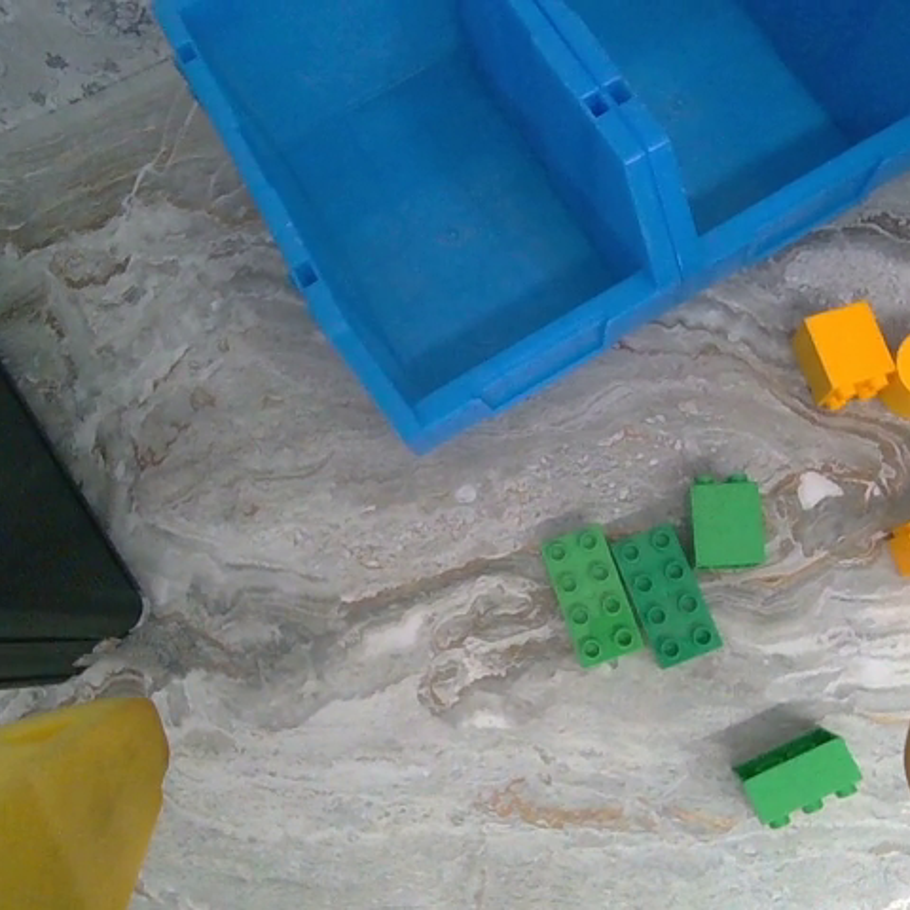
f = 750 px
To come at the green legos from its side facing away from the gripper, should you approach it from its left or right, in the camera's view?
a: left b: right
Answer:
b: right
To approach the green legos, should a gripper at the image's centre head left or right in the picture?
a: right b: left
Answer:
a: right
